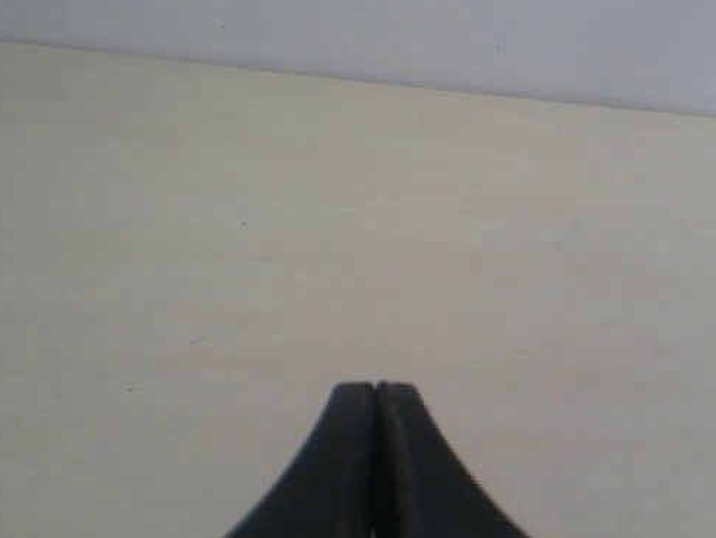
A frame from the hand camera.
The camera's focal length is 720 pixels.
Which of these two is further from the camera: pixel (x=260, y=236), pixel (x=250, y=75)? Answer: Probably pixel (x=250, y=75).
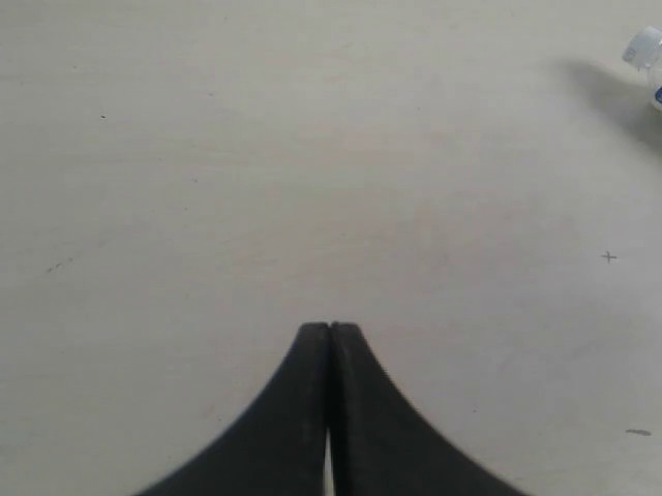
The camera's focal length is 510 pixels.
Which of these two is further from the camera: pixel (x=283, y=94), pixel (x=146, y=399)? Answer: Probably pixel (x=283, y=94).
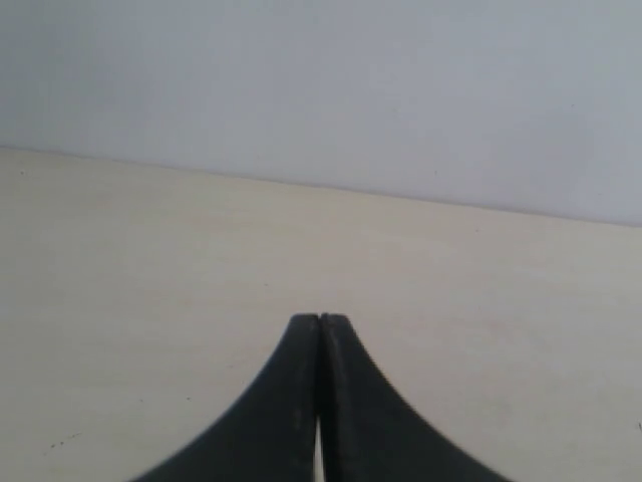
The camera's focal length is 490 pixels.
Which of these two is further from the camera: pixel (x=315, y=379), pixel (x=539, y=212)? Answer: Probably pixel (x=539, y=212).
